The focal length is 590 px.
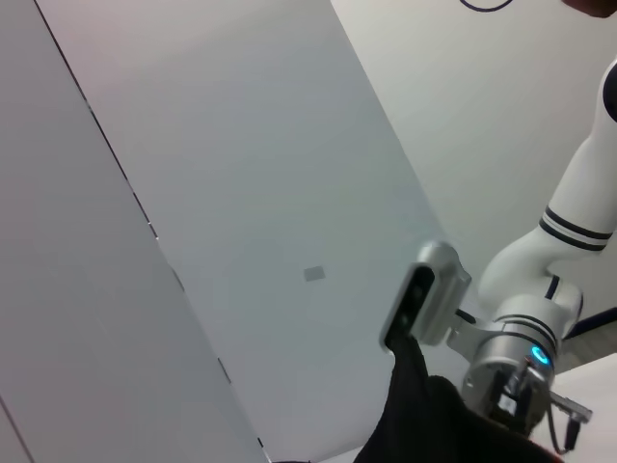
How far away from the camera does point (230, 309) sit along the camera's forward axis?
0.94 m

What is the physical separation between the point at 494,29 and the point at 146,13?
1551mm

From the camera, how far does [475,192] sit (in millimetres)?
2186

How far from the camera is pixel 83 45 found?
0.95m

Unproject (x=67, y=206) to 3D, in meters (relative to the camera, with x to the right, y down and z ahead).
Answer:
(-0.308, -0.036, 0.780)

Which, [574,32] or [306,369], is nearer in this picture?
[306,369]

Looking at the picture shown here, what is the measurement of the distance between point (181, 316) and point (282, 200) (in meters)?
0.24

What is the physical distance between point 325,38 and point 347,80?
0.07 m

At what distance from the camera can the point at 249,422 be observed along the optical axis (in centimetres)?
95.0

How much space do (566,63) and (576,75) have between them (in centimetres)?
5.7

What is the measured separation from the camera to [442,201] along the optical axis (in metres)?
2.20

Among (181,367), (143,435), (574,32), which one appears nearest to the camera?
(143,435)

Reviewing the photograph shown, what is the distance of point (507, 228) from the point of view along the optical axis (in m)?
2.18

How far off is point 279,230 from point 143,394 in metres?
0.32

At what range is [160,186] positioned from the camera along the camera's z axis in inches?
37.20

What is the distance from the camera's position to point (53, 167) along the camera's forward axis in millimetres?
796

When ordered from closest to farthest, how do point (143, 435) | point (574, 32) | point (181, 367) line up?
point (143, 435), point (181, 367), point (574, 32)

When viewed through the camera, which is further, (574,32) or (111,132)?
(574,32)

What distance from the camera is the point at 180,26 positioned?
924mm

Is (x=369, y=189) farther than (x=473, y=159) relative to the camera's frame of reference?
No

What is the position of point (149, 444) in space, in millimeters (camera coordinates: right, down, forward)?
(-181, 249, 704)

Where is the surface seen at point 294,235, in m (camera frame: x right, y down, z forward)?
(-0.012, 0.002, 0.924)

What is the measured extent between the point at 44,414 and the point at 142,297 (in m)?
0.28
